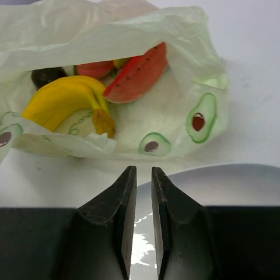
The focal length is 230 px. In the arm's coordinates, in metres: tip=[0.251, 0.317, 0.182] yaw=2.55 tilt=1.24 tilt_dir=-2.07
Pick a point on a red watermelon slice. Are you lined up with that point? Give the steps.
Red watermelon slice: pixel (136, 73)
Where the gripper would land if lowered straight down: (183, 201)
Gap right in the picture ~ -0.049 m
Gap up in the picture ~ 0.178 m
Picture right, in the arm's axes = (cos(yaw), sin(yaw)) = (cos(2.55), sin(2.55)) = (-0.830, 0.558)
Picture up, in the arm's axes = (-sin(yaw), cos(yaw)) = (-0.558, -0.830)
Move = gap right * picture right + gap up * picture up = -0.049 * (-0.830, 0.558) + 0.178 * (-0.558, -0.830) = (-0.059, -0.175) m
New position = tip + move = (0.251, 0.317) + (-0.059, -0.175) = (0.192, 0.142) m
Length of the move = sqrt((-0.059)**2 + (-0.175)**2) = 0.185 m
Lined up (within 0.02 m)? 0.185 >= 0.02, so no
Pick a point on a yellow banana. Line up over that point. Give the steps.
Yellow banana: pixel (66, 101)
Where the gripper would land if lowered straight down: (183, 201)
Gap right in the picture ~ -0.171 m
Gap up in the picture ~ 0.155 m
Picture right, in the arm's axes = (cos(yaw), sin(yaw)) = (cos(2.55), sin(2.55)) = (-0.830, 0.558)
Picture up, in the arm's axes = (-sin(yaw), cos(yaw)) = (-0.558, -0.830)
Move = gap right * picture right + gap up * picture up = -0.171 * (-0.830, 0.558) + 0.155 * (-0.558, -0.830) = (0.055, -0.224) m
New position = tip + move = (0.251, 0.317) + (0.055, -0.224) = (0.306, 0.093) m
Length of the move = sqrt(0.055**2 + (-0.224)**2) = 0.231 m
Lined up already (within 0.02 m)? 0.231 >= 0.02, so no
